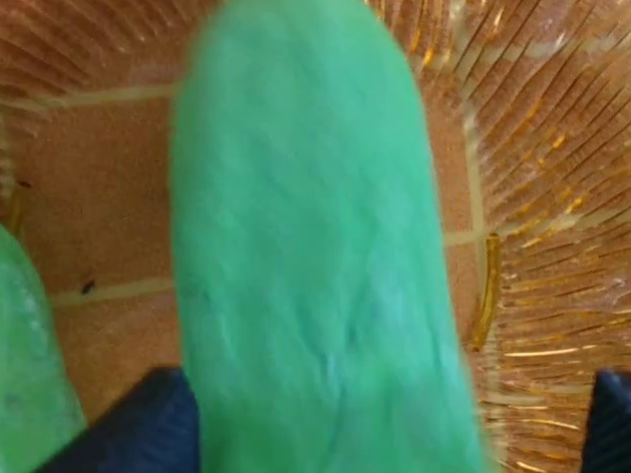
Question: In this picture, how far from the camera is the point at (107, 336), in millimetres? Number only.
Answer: 188

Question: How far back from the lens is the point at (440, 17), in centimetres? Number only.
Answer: 18.9

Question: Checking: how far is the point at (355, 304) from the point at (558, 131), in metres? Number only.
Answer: 0.090

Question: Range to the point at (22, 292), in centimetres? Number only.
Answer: 15.1

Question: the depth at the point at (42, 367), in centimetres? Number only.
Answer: 15.0

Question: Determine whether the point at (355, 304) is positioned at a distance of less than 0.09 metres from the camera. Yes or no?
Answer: no

